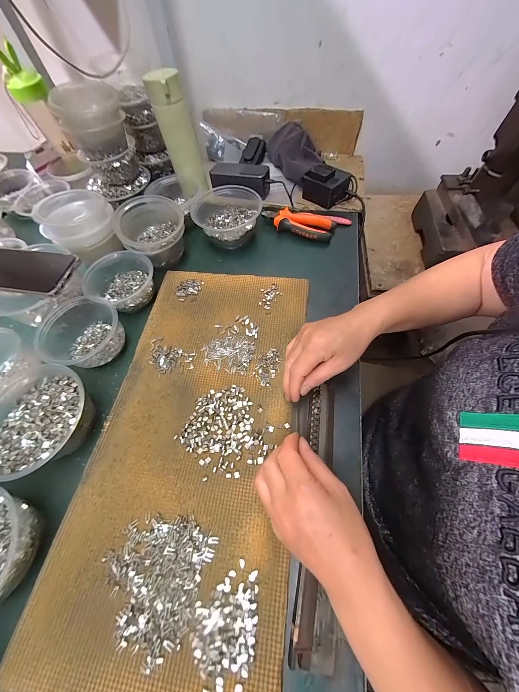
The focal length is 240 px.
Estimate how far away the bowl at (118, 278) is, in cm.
41.9
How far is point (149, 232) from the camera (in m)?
0.407
